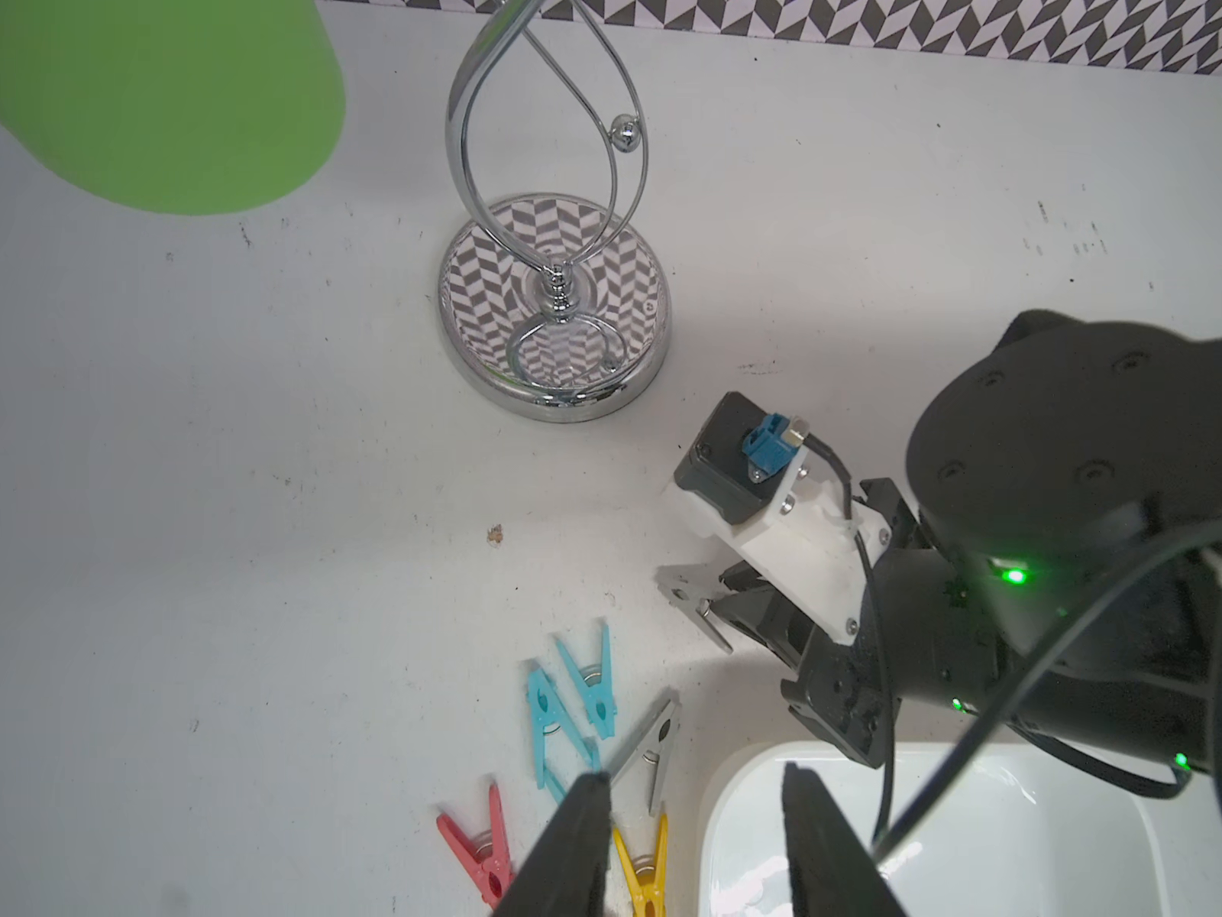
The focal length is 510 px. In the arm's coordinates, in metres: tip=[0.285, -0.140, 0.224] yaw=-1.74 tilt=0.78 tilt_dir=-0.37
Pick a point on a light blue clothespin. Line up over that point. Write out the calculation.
Light blue clothespin: at (599, 698)
Going straight down, the gripper lands at: (588, 689)
Gap right in the image ≈ 0.006 m
Gap up in the image ≈ -0.004 m
Image right, in the arm's axes = (cos(yaw), sin(yaw)) = (cos(-1.74), sin(-1.74)) = (-0.168, -0.986)
Image up, in the arm's axes = (-sin(yaw), cos(yaw)) = (0.986, -0.168)
Move = gap right × image right + gap up × image up = 0.006 × (-0.168, -0.986) + (-0.004) × (0.986, -0.168) = (-0.005, -0.005) m
New position = tip + move = (0.285, -0.140) + (-0.005, -0.005) = (0.280, -0.145) m
Distance to move = √((-0.005)² + (-0.005)²) = 0.007 m
Lined up already (within 0.02 m)? 0.007 < 0.02, so yes
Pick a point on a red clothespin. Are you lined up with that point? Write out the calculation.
Red clothespin: at (486, 861)
Going straight down, the gripper lands at: (588, 689)
Gap right in the image ≈ -0.050 m
Gap up in the image ≈ -0.075 m
Image right, in the arm's axes = (cos(yaw), sin(yaw)) = (cos(-1.74), sin(-1.74)) = (-0.168, -0.986)
Image up, in the arm's axes = (-sin(yaw), cos(yaw)) = (0.986, -0.168)
Move = gap right × image right + gap up × image up = -0.050 × (-0.168, -0.986) + (-0.075) × (0.986, -0.168) = (-0.066, 0.062) m
New position = tip + move = (0.285, -0.140) + (-0.066, 0.062) = (0.219, -0.078) m
Distance to move = √((-0.066)² + 0.062²) = 0.091 m
Lined up (within 0.02 m)? 0.091 ≥ 0.02, so no
